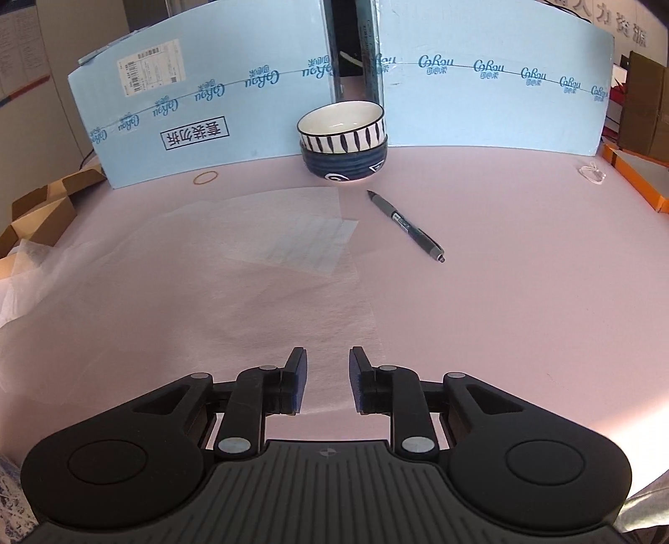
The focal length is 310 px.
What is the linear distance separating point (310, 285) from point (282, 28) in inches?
13.88

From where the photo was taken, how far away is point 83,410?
19.9 centimetres

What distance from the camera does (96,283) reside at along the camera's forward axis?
0.318m

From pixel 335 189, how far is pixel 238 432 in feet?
1.166

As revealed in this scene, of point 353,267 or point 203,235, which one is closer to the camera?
point 353,267

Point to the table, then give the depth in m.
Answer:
(522, 313), 0.222 m

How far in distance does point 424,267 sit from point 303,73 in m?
0.322

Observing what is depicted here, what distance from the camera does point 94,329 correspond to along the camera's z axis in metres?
0.266

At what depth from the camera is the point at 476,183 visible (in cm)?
36.4

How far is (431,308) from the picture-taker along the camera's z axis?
241mm

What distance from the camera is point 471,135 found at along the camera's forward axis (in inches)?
16.98

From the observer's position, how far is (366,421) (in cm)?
18.5

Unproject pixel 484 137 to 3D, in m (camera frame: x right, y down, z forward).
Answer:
(0.265, -0.237, 0.430)

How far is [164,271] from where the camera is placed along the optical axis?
31.3cm

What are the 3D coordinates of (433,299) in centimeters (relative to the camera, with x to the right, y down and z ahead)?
(8.9, 1.6, 24.6)

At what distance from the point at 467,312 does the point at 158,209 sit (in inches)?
17.15

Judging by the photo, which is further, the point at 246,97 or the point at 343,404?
the point at 246,97

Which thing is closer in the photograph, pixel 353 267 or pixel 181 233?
pixel 353 267
